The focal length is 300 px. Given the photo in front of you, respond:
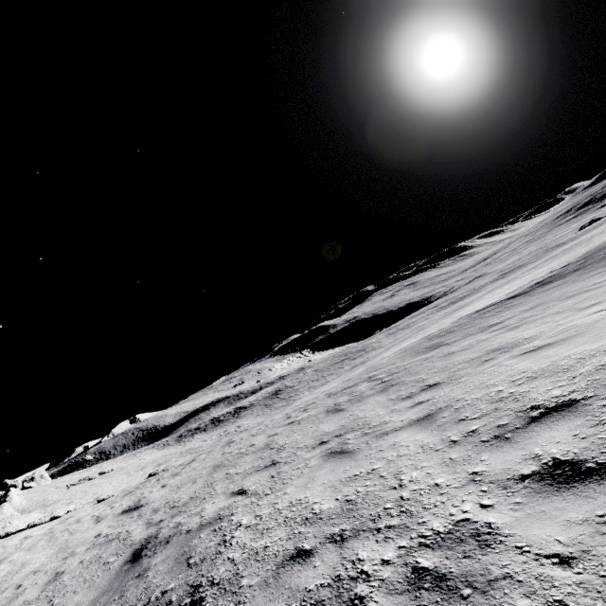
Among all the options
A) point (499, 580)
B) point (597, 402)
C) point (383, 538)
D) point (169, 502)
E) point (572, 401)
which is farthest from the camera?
point (169, 502)

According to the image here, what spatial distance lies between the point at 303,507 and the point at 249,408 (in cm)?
6027

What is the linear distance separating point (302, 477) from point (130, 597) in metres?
2.72

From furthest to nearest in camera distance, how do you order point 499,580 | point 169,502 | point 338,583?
point 169,502 → point 338,583 → point 499,580

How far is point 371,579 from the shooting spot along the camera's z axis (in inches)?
81.2

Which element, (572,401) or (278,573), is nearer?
(278,573)

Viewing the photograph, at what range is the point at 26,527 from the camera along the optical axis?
47.0 ft

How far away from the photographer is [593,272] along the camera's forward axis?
38.2 ft

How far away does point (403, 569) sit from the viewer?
6.62 feet

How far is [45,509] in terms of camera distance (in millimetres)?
30109

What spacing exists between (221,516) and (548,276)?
60.6ft

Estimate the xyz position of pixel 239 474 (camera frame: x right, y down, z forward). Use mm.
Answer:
(-1588, 4269, 7527)

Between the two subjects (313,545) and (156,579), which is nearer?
(313,545)

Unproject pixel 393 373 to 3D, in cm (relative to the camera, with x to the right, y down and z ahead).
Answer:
(334, 261, 1120)

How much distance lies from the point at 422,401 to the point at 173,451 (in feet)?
182

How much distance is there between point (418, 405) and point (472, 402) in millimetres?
1671

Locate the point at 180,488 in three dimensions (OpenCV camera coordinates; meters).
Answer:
(-3.69, 5.57, 9.12)

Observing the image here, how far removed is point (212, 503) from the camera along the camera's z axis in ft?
20.7

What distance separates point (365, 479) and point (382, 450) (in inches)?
34.6

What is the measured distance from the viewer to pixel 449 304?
204ft

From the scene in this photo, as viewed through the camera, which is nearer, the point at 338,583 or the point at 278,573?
the point at 338,583

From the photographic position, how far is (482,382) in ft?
16.9

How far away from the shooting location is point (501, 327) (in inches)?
401
